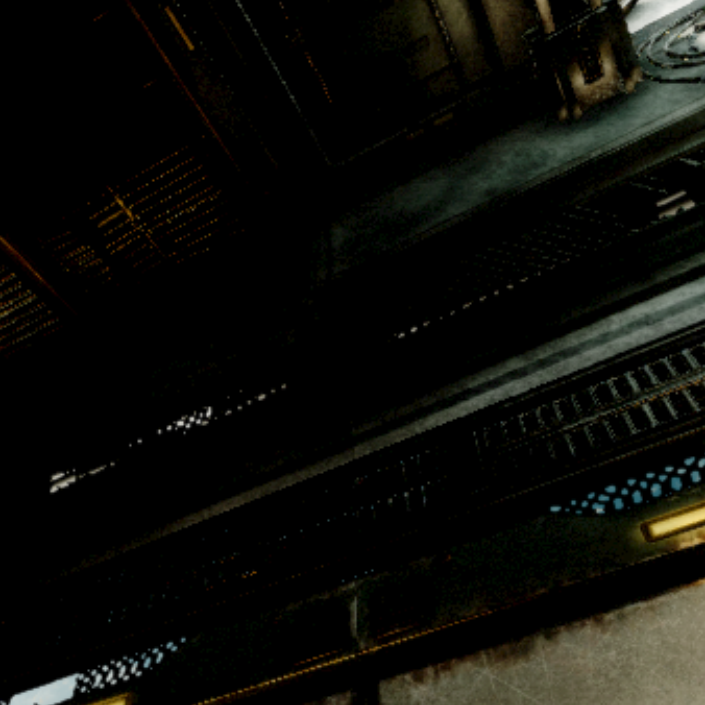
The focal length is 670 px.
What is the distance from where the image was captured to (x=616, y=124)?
343cm

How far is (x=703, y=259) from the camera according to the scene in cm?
306

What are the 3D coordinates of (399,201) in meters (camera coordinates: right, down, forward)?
(0.29, -0.87, 4.01)

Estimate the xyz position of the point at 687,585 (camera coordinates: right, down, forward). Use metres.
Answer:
(1.07, 0.75, 2.02)

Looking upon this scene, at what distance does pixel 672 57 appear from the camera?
11.8 ft

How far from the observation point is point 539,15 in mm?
3600

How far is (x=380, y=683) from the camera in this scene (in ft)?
7.53

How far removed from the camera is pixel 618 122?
3432 mm

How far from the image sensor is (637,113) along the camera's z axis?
3400 millimetres

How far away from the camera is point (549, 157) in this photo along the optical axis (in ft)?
11.5

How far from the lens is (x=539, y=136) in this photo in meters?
3.74
